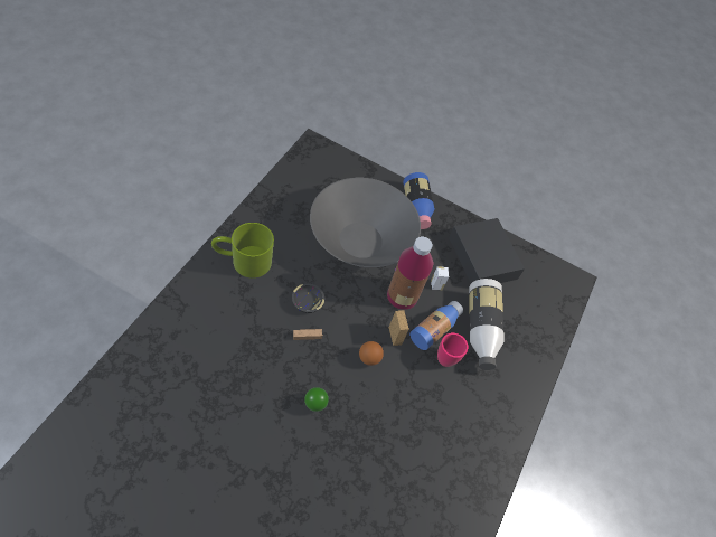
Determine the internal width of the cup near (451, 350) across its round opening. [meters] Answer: 0.04
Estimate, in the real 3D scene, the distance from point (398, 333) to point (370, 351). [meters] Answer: 0.06
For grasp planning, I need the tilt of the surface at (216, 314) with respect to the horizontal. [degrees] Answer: 0
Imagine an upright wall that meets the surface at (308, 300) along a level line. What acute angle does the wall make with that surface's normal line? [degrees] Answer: 0
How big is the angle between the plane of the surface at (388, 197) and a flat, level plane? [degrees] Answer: 46
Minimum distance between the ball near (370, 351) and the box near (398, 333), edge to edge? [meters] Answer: 0.03
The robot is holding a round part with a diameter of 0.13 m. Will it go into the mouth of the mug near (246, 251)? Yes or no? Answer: No.
